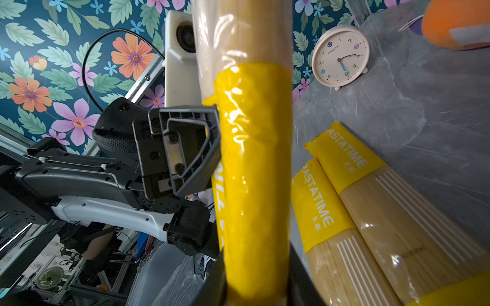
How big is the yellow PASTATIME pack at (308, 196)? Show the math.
True span ≈ 12.6 cm
Opposite edges: (297, 174), (329, 237)
Apparent span = sqrt((329 - 297)^2 + (237 - 174)^2) = 71 px
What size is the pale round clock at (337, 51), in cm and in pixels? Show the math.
True span ≈ 13.1 cm
Opposite edges: (325, 32), (354, 79)
Apparent span = sqrt((354 - 325)^2 + (79 - 32)^2) = 55 px
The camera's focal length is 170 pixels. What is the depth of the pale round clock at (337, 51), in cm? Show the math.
Depth = focal length * true span / apparent span = 170 * 13.1 / 55 = 40.5 cm
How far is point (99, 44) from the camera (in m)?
0.48
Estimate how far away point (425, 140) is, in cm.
24.5
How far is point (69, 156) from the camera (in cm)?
25.0
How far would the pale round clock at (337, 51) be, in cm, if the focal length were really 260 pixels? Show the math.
Depth = focal length * true span / apparent span = 260 * 13.1 / 55 = 61.9 cm
